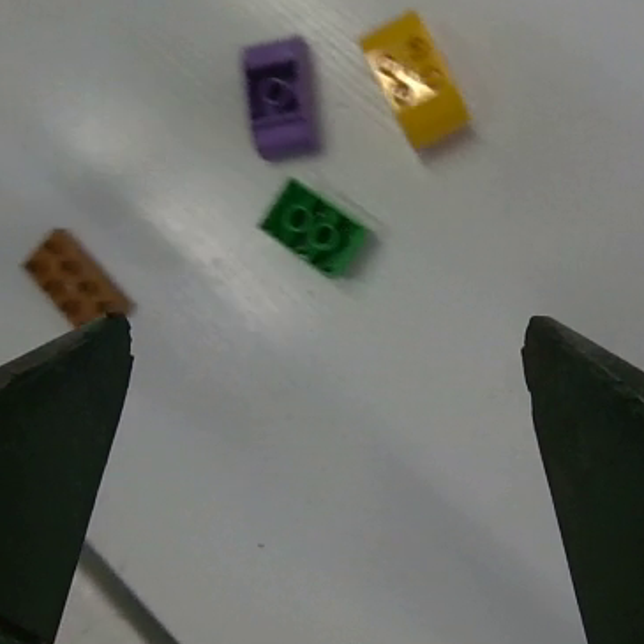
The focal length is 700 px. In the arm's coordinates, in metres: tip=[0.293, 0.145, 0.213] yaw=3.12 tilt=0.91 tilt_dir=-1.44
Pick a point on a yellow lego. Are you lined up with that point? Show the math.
Yellow lego: at (411, 71)
Going straight down, the gripper lands at: (420, 287)
Offset right in the image ≈ 0.000 m
Offset up in the image ≈ 0.102 m
Image right, in the arm's axes = (cos(yaw), sin(yaw)) = (cos(3.12), sin(3.12)) = (-1.000, 0.022)
Image up, in the arm's axes = (-sin(yaw), cos(yaw)) = (-0.022, -1.000)
Move = offset right × image right + offset up × image up = 0.000 × (-1.000, 0.022) + 0.102 × (-0.022, -1.000) = (-0.002, -0.102) m
Target = tip + move = (0.293, 0.145) + (-0.002, -0.102) = (0.291, 0.043) m
Distance to move = √((-0.002)² + (-0.102)²) = 0.102 m
Lined up (within 0.02 m)? 0.102 ≥ 0.02, so no
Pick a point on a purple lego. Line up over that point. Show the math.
Purple lego: at (277, 66)
Going straight down, the gripper lands at: (420, 287)
Offset right in the image ≈ -0.071 m
Offset up in the image ≈ 0.113 m
Image right, in the arm's axes = (cos(yaw), sin(yaw)) = (cos(3.12), sin(3.12)) = (-1.000, 0.022)
Image up, in the arm's axes = (-sin(yaw), cos(yaw)) = (-0.022, -1.000)
Move = offset right × image right + offset up × image up = -0.071 × (-1.000, 0.022) + 0.113 × (-0.022, -1.000) = (0.069, -0.115) m
Target = tip + move = (0.293, 0.145) + (0.069, -0.115) = (0.362, 0.030) m
Distance to move = √(0.069² + (-0.115)²) = 0.134 m
Already lined up (within 0.02 m)? 0.134 ≥ 0.02, so no
